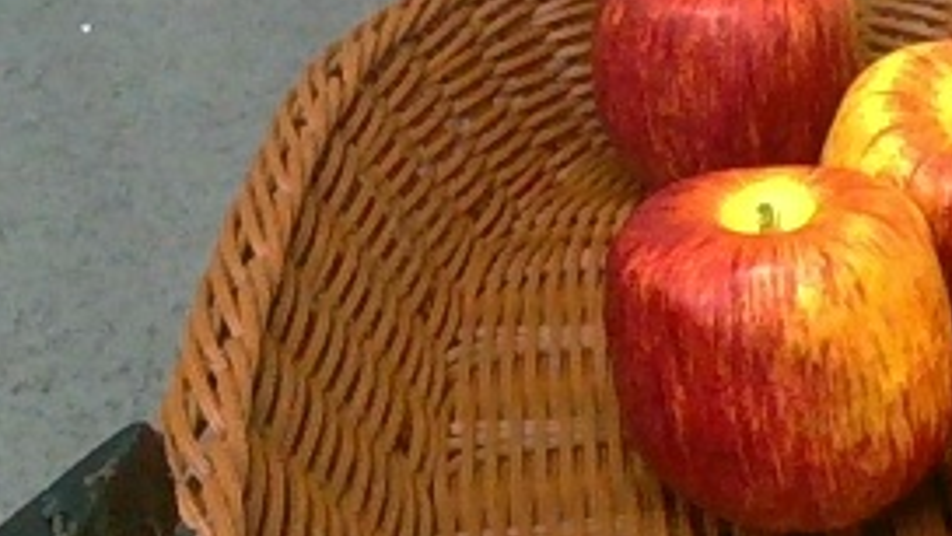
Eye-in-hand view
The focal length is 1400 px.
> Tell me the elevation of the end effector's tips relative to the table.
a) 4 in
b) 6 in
b)
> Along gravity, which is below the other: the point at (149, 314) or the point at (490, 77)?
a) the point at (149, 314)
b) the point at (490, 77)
a)
